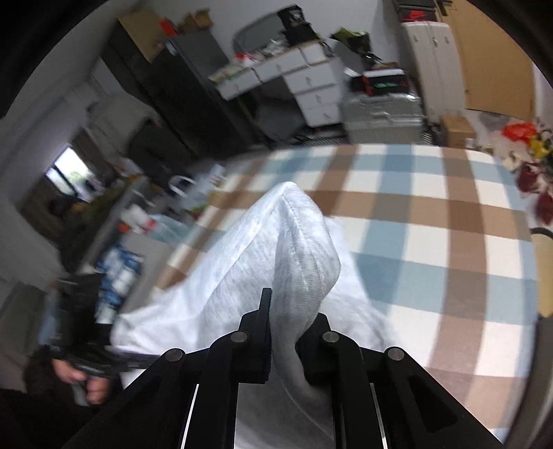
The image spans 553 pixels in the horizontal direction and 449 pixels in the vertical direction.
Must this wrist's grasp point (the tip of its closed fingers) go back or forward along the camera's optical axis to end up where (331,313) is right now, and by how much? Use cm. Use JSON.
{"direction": "forward", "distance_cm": 6.3}

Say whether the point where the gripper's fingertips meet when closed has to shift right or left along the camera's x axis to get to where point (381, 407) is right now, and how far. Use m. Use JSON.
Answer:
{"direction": "right", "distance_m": 0.033}

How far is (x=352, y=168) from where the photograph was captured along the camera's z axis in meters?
0.408

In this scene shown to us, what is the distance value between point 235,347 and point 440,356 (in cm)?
22.7

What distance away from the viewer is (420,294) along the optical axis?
8.38 inches

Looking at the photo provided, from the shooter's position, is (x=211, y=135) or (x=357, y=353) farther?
(x=211, y=135)

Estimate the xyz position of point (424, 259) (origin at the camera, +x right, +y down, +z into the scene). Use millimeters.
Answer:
(185, 28, 237)

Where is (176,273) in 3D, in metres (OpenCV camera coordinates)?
(-0.236, 0.078, 0.423)

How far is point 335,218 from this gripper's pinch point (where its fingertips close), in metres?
0.245

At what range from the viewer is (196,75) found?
1194 millimetres

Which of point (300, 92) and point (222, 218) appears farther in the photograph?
point (300, 92)

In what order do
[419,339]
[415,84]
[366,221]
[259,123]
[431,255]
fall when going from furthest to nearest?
[259,123] > [415,84] > [366,221] > [431,255] > [419,339]

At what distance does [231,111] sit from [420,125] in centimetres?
136.6

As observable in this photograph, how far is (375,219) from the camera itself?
310mm

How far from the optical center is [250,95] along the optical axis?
143.7 centimetres

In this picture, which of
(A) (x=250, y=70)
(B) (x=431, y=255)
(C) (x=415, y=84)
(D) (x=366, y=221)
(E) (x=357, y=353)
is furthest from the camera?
(A) (x=250, y=70)

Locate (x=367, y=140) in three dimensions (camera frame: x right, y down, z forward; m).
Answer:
(0.453, -0.529, 1.000)

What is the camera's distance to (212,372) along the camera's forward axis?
5.6 cm

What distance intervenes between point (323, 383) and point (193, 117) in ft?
6.806

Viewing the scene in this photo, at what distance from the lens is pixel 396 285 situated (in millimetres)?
237

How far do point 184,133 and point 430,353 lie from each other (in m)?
2.321

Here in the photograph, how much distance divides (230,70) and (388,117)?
1.156 metres

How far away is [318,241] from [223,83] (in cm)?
166.9

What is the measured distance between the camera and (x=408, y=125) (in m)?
0.820

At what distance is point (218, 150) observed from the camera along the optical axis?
183.2 cm

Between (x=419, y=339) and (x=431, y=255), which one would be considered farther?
(x=431, y=255)

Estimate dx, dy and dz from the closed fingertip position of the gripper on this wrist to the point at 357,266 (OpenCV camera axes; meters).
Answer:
(0.100, 0.002, 0.150)
